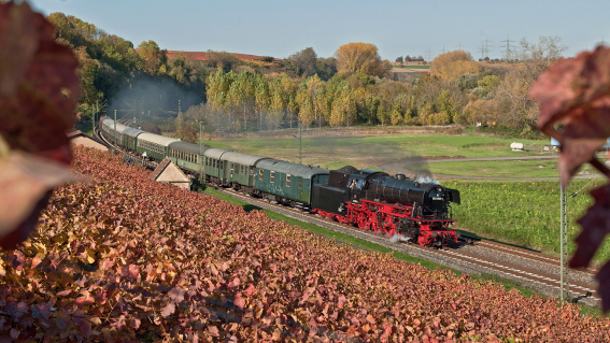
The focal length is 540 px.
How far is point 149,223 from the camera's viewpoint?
32.3 feet

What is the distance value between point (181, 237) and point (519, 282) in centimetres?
1682

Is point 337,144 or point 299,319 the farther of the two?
point 337,144

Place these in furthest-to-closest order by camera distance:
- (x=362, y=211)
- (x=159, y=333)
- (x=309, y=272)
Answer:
(x=362, y=211) > (x=309, y=272) > (x=159, y=333)

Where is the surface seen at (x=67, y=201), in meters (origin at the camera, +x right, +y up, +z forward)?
(-4.03, -0.51, 9.39)

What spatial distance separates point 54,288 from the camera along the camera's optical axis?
5588 millimetres

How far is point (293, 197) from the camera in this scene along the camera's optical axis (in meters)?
34.2

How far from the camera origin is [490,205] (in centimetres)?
3926

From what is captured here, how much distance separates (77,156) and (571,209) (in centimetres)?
3237

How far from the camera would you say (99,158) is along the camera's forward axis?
22.7m

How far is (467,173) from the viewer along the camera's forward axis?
58.2 metres

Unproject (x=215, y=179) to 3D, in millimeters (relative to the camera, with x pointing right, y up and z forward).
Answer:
(-6872, -580, 42176)

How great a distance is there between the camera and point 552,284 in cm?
2154

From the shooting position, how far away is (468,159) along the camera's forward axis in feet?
230

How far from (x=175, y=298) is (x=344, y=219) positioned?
2520 cm

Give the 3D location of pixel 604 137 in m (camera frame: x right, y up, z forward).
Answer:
(0.36, 0.04, 0.63)

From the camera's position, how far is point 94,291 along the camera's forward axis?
18.4 ft

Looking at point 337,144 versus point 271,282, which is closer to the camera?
point 271,282

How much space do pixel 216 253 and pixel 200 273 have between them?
178 centimetres

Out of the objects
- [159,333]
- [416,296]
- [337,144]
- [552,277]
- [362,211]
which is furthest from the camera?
[337,144]

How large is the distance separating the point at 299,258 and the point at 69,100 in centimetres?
1161

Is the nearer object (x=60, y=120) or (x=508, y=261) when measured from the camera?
(x=60, y=120)

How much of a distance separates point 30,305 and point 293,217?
2680cm
